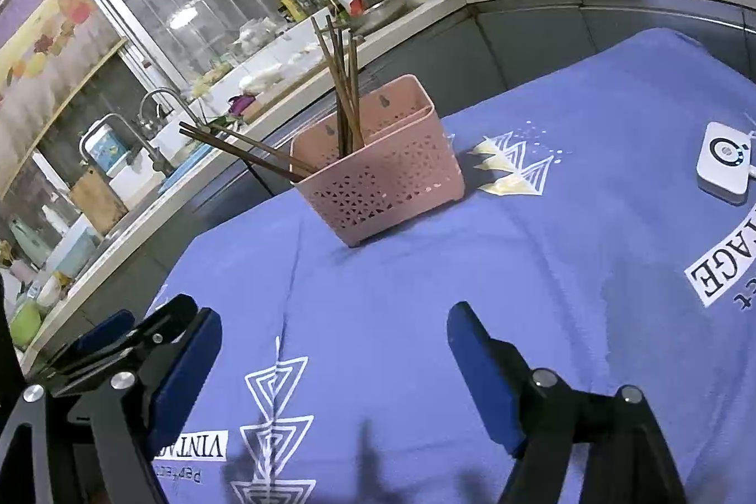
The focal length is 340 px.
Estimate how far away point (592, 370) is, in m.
0.159
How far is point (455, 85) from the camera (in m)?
0.855
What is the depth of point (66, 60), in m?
1.002
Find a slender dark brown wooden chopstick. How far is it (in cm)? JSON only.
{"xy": [190, 132], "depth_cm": 31.9}
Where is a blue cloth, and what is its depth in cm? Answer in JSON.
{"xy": [356, 453], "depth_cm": 21.7}
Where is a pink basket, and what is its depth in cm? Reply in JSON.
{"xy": [406, 170], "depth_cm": 33.1}
